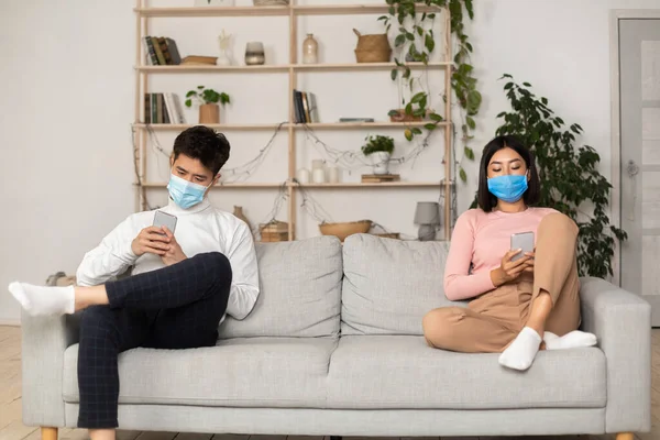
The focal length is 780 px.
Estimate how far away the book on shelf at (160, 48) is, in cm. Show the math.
Edge pixels: (146, 50), (178, 50)
Physical size ≈ 20.7 cm
Size in the image = 178 - 146 = 32 px
Distance = focal length * physical size / size in the image = 780 * 20.7 / 32 = 504.6 cm
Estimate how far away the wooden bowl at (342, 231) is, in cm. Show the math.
Edge pixels: (319, 229), (372, 226)
Physical size ≈ 32.3 cm
Size in the image = sqrt((372 - 319)^2 + (229 - 226)^2) = 53 px
Distance = focal length * physical size / size in the image = 780 * 32.3 / 53 = 475.4 cm
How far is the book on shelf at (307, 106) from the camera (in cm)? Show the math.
Edge pixels: (305, 91), (305, 123)
Physical size ≈ 20.1 cm
Size in the image = 123 - 91 = 32 px
Distance = focal length * physical size / size in the image = 780 * 20.1 / 32 = 489.9 cm
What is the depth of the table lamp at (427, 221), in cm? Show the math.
Edge pixels: (427, 201), (427, 240)
Physical size ≈ 24.5 cm
Size in the image = 240 - 201 = 39 px
Distance = focal length * physical size / size in the image = 780 * 24.5 / 39 = 490.0 cm
